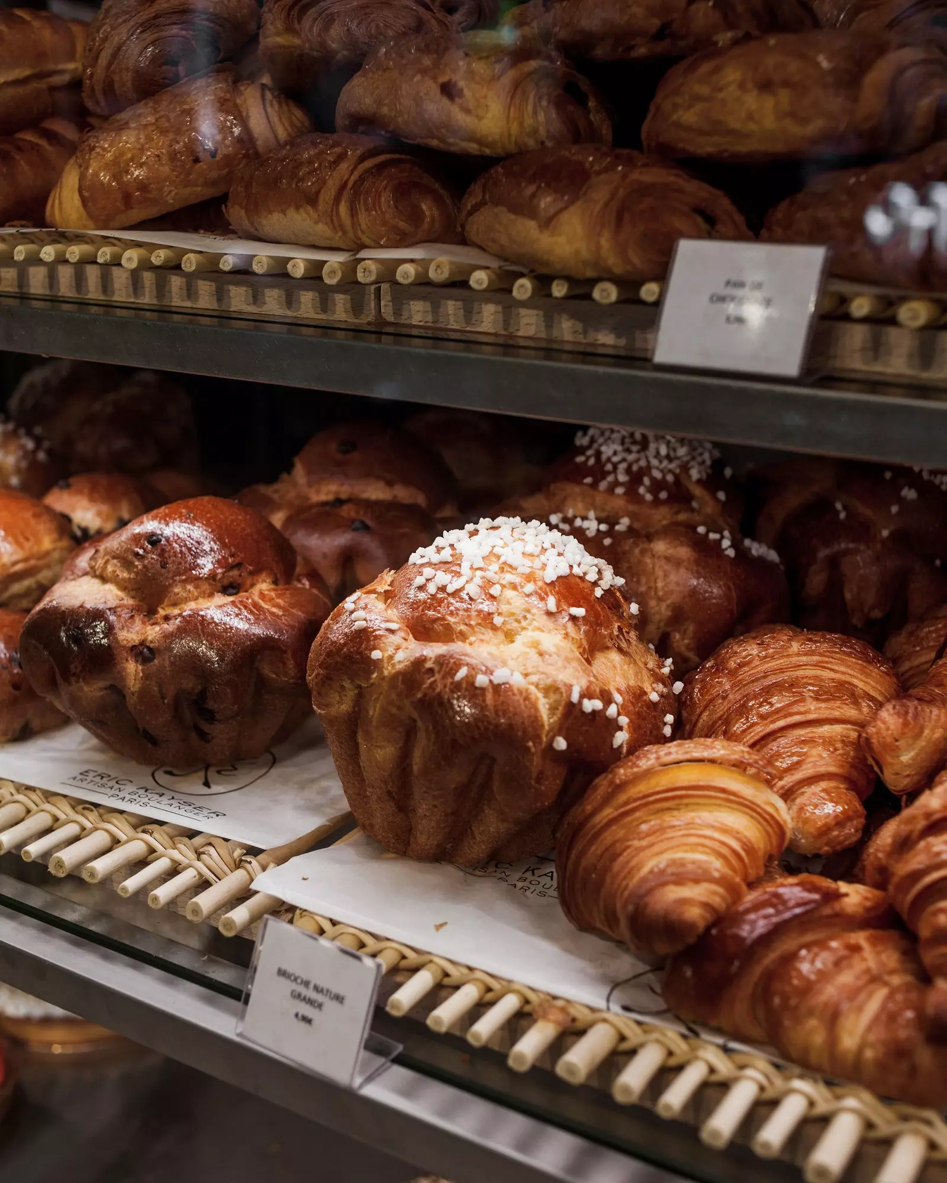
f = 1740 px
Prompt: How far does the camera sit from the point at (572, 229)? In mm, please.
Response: 673mm from the camera.

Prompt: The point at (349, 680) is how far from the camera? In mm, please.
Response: Roughly 698mm from the viewpoint.

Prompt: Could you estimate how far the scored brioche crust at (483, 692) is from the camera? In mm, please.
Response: About 663mm.

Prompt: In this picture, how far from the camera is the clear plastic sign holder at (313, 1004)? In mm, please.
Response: It's about 635mm away.

